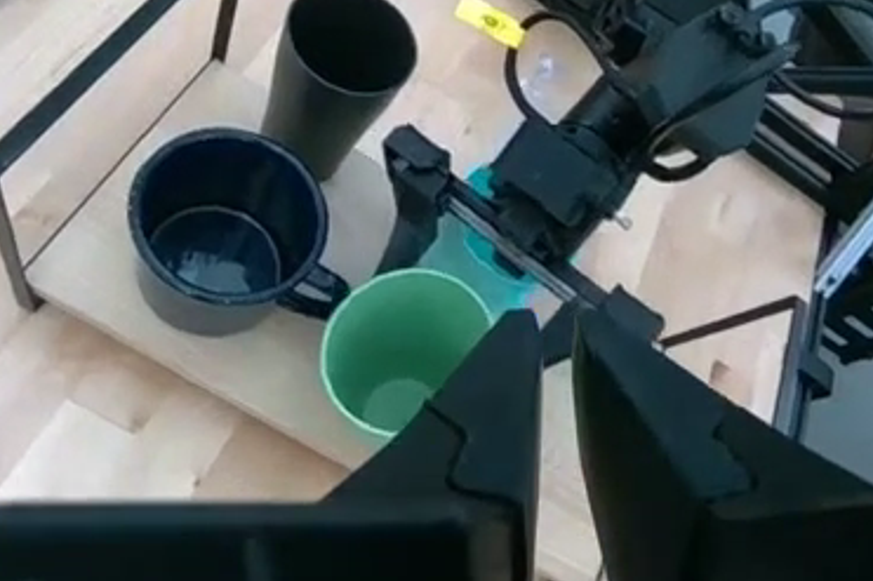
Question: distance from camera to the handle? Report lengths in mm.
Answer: 433 mm

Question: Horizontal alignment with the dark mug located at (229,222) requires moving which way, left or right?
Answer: Left

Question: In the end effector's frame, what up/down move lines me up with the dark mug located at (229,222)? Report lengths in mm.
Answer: Down: 115 mm

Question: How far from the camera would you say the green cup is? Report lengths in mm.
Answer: 438 mm

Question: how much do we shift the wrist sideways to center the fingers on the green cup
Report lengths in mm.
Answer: Left: 59 mm

